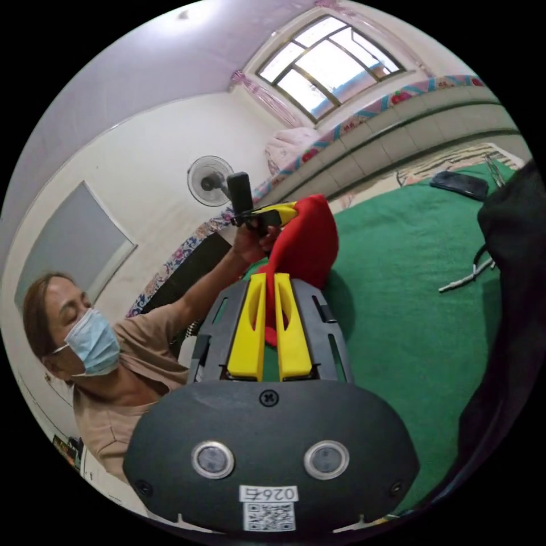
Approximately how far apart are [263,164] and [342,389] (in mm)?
3033

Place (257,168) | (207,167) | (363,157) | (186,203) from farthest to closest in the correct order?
(257,168) > (186,203) > (207,167) > (363,157)

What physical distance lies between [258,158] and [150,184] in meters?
1.774

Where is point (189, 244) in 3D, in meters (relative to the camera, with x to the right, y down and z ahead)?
(-0.904, -0.346, 1.542)

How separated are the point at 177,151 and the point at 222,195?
4.033ft

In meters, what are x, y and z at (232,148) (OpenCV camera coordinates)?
(-0.677, -2.055, 2.021)

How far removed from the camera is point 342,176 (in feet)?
3.534

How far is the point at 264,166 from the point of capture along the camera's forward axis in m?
2.351

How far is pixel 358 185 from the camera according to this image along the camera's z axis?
106.7 cm

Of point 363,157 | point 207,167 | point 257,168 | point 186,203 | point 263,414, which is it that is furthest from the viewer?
point 257,168

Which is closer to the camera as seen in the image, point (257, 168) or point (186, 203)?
point (186, 203)

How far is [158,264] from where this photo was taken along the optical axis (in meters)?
1.466

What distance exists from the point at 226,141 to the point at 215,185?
146.8 centimetres

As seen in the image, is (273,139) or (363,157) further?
(273,139)

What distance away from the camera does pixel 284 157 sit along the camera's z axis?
2038mm

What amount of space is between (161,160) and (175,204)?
2.400 ft

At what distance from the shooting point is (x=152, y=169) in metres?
1.385

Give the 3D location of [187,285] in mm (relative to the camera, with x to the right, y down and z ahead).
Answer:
(-904, 87, 1525)

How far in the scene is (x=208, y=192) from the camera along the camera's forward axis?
135.9cm

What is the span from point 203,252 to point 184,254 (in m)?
0.205

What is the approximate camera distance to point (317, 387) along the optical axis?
47mm

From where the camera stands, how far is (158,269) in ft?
4.812

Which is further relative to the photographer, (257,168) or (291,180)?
(257,168)
